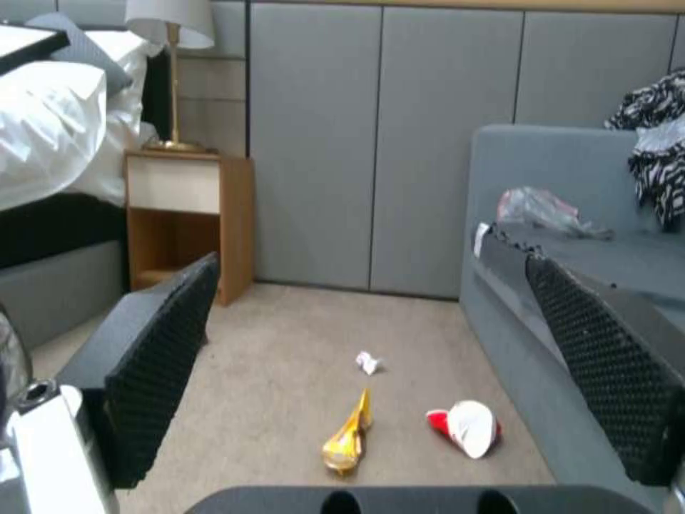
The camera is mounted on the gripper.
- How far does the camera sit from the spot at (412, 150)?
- approximately 5.0 feet
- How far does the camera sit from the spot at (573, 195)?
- approximately 4.2 feet
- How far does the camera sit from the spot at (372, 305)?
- approximately 4.9 feet
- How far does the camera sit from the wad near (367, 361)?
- approximately 3.3 feet
